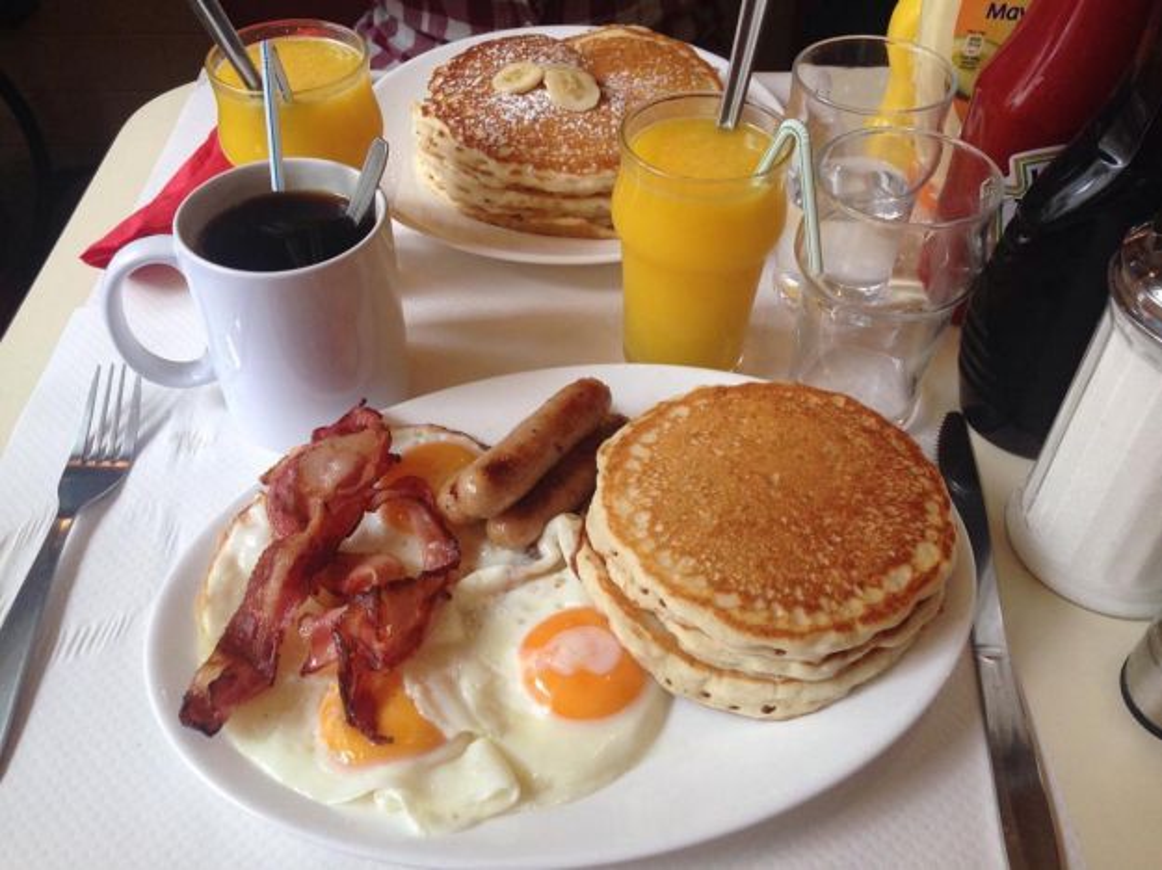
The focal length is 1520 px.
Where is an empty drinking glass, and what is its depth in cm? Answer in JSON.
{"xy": [889, 261], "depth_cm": 61.4}
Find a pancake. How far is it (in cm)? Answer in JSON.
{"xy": [772, 521], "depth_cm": 50.4}
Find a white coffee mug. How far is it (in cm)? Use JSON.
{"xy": [277, 315], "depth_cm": 54.9}
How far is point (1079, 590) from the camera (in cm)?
53.9
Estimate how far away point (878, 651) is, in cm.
49.7
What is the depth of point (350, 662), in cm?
49.2
